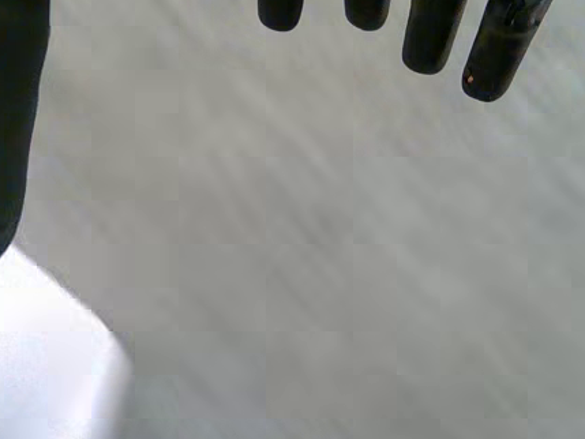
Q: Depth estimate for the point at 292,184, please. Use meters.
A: 0.601 meters
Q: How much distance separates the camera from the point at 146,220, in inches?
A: 23.4 inches
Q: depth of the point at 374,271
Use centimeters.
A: 65.3 centimeters
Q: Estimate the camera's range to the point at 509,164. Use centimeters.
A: 62.2 centimeters
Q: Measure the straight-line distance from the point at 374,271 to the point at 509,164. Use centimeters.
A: 19.6 centimeters
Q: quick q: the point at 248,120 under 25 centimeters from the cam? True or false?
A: false
